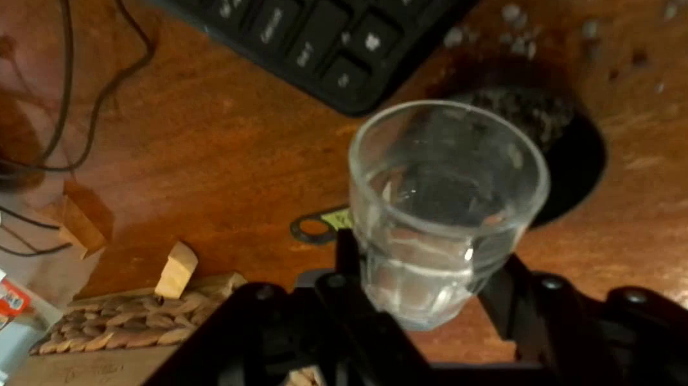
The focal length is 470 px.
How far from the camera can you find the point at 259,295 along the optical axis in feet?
0.375

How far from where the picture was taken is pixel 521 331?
0.130 m

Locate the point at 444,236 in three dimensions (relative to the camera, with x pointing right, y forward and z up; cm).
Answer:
(2.6, 12.1, -1.1)

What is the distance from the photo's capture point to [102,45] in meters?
0.266

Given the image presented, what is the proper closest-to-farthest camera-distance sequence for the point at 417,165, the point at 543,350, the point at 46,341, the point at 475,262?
1. the point at 543,350
2. the point at 475,262
3. the point at 417,165
4. the point at 46,341

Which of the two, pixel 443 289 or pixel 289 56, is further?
pixel 289 56

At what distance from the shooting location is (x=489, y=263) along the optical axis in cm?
13.2

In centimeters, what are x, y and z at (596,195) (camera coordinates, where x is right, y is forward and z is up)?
(13.2, 25.1, -0.2)

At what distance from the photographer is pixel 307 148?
0.922 ft

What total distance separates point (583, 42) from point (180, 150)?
23.8 centimetres

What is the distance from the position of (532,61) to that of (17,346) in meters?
2.039

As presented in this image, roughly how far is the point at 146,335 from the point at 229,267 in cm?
9.3

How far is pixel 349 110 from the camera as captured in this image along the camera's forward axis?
236 millimetres

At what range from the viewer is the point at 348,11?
7.68 inches

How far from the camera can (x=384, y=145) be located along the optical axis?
0.490 feet

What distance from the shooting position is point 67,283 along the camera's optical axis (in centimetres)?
53.3

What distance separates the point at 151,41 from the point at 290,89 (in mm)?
80

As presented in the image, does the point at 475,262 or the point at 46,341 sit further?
the point at 46,341

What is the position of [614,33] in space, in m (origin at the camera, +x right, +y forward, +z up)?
(0.107, 0.193, 0.063)

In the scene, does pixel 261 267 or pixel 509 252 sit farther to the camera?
pixel 261 267

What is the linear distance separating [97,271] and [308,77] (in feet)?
1.253

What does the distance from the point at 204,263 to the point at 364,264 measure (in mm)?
298

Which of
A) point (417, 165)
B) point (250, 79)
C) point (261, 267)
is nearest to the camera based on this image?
point (417, 165)
